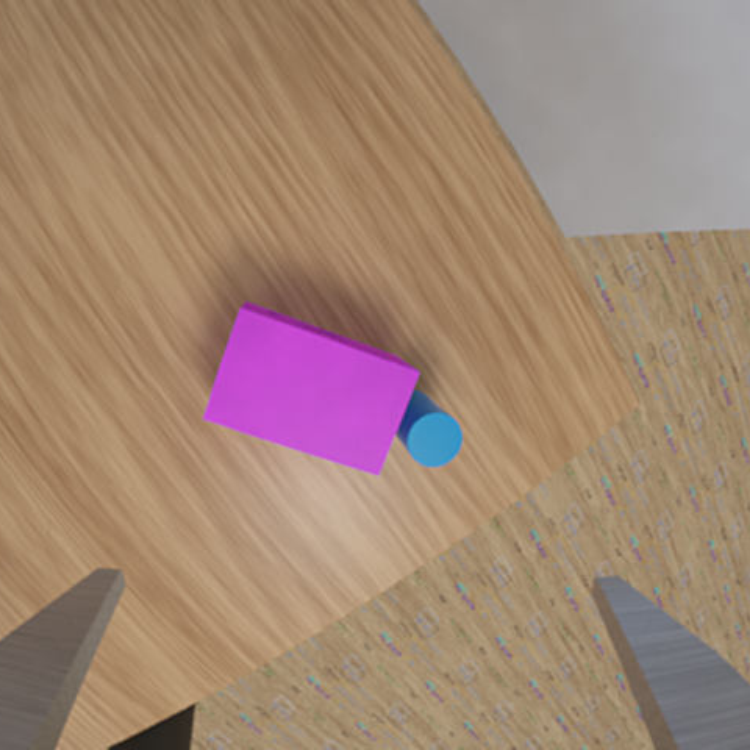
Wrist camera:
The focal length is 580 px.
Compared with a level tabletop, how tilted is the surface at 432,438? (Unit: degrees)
0

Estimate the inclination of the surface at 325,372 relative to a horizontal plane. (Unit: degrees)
0

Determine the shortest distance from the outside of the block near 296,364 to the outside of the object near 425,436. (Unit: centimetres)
0.5

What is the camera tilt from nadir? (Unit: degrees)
15

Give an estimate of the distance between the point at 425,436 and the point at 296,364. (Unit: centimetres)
8.2

